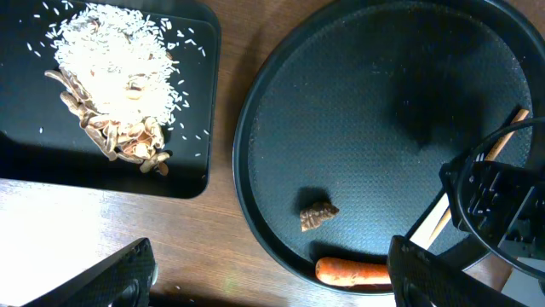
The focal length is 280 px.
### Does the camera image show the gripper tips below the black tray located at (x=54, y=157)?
Yes.

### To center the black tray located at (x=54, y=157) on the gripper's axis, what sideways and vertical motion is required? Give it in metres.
The gripper should go 0.246 metres to the left and 0.066 metres down.

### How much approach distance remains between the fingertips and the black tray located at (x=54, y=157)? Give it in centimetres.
Around 20.3 centimetres forward.

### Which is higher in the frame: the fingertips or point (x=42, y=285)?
The fingertips are higher in the frame.

